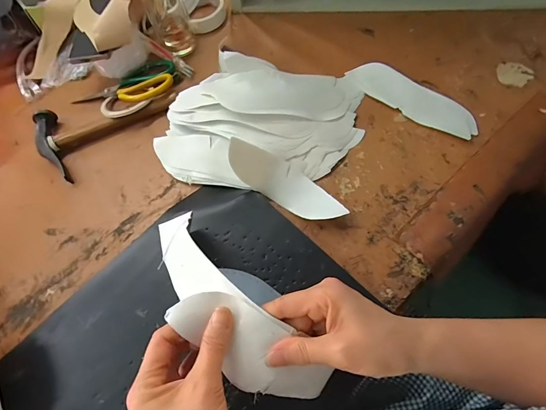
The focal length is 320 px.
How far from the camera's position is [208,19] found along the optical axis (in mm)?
597

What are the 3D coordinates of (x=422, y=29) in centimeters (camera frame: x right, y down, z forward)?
(26.8, -31.3, 56.6)

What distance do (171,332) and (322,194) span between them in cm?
26.5

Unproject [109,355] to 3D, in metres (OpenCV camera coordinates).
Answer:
(-0.192, 0.177, 0.372)

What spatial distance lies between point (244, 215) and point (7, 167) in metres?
0.425

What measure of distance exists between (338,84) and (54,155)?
1.542 ft

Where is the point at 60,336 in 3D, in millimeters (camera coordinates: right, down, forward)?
(-258, 160, 385)

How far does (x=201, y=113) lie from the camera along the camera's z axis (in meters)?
0.468

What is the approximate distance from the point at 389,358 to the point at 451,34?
561 mm

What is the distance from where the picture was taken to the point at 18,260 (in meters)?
0.454

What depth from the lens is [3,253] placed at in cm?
46.2

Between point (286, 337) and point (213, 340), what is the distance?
59 millimetres

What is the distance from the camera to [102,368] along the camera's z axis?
14.44 inches

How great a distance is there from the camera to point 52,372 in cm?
37.0

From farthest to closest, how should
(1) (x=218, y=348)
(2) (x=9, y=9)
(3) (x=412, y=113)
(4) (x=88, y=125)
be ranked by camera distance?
(2) (x=9, y=9) > (4) (x=88, y=125) > (3) (x=412, y=113) > (1) (x=218, y=348)

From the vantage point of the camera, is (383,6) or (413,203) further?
(383,6)

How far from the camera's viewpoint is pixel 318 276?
381 mm

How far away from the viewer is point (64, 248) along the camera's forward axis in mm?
452

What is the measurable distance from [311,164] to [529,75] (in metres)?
0.379

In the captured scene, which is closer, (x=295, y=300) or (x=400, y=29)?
(x=295, y=300)

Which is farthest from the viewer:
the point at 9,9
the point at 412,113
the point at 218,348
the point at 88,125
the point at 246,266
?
the point at 9,9

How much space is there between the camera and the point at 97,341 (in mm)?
380

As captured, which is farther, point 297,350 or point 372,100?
point 372,100
